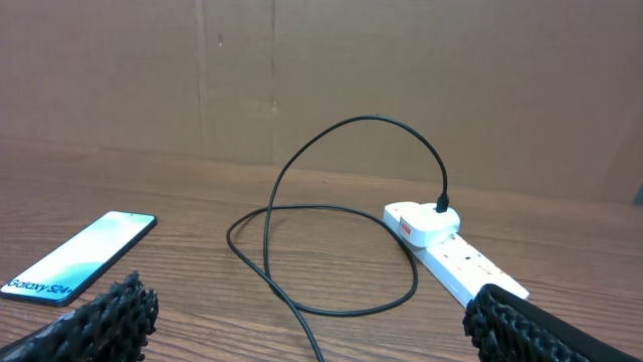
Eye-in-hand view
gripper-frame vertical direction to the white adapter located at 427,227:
down
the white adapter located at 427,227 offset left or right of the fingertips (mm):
126 to the right
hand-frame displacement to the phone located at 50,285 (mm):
274 to the left, then 163 down, then 181 forward
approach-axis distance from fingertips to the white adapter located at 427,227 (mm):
253
